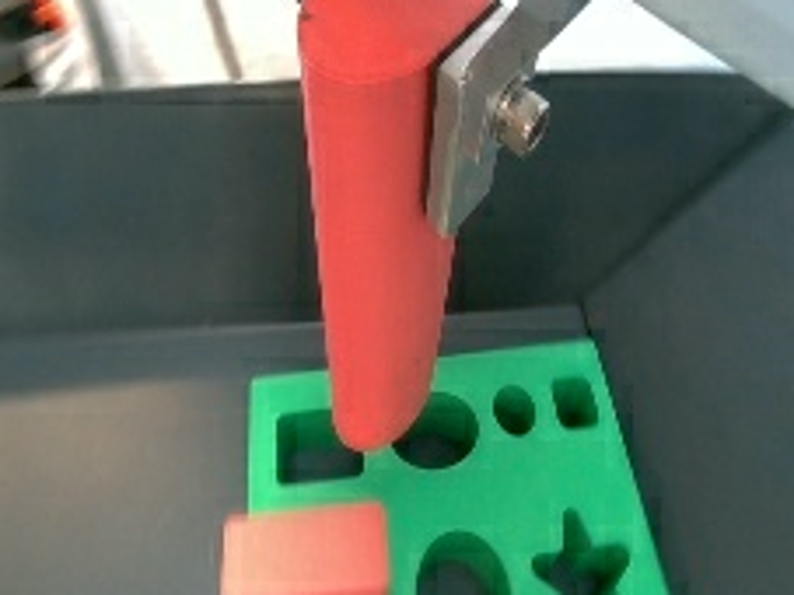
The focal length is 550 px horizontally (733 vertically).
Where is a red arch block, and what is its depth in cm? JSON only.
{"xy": [299, 575], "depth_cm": 20.7}
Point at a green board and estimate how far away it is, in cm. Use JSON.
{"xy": [599, 470], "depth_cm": 32.9}
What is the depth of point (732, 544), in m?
0.315
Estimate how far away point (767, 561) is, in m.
0.301
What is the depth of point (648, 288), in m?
0.398
